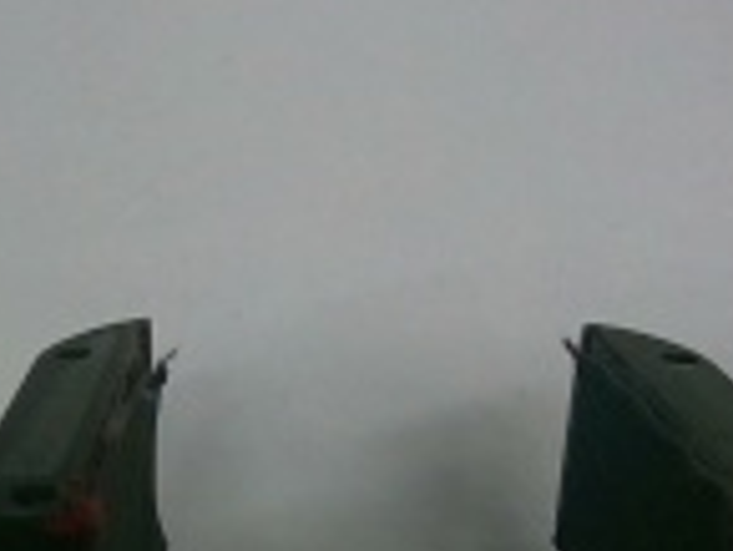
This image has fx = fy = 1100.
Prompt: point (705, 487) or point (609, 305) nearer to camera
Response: Point (705, 487)

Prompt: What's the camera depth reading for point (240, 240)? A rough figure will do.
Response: 14 centimeters

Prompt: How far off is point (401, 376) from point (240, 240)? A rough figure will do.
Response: 3 centimeters

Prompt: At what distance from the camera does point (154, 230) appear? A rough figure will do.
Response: 14 centimeters

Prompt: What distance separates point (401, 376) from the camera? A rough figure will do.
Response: 13 centimeters

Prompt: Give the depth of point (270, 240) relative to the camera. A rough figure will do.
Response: 14 centimeters

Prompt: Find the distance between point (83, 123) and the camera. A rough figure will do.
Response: 16 centimeters

